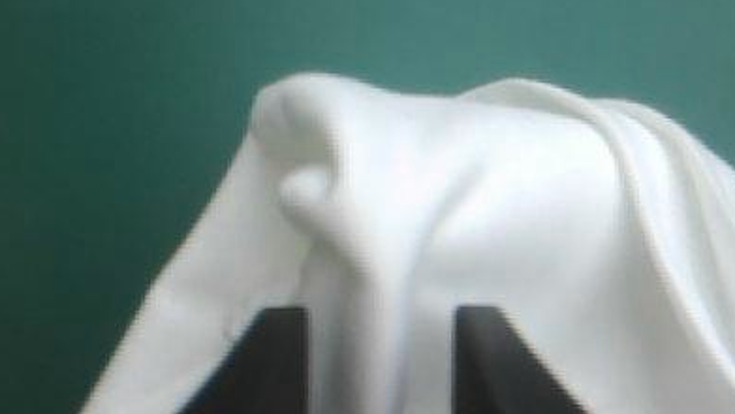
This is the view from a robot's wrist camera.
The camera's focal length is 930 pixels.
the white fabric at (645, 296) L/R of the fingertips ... right
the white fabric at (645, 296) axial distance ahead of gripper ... 4.4 cm
